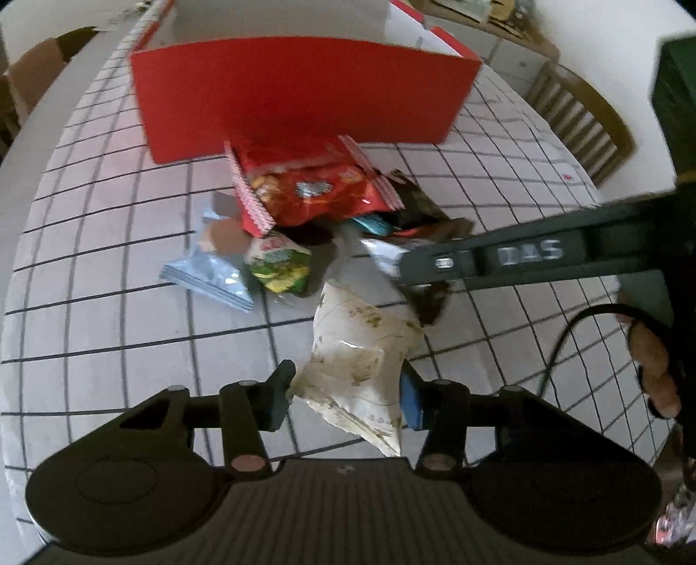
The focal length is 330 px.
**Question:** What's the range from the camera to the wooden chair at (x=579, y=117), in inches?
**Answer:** That's 30.4 in.

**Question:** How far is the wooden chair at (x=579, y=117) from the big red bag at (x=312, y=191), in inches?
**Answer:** Roughly 44.5 in in a straight line.

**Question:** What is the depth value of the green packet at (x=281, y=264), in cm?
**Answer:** The green packet at (x=281, y=264) sits about 17.7 cm away.

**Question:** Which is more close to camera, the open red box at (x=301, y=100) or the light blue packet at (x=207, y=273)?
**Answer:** That would be the light blue packet.

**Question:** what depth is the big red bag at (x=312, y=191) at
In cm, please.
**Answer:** It's roughly 19.1 cm from the lens.

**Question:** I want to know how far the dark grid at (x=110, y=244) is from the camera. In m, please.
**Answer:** Close to 0.190 m.

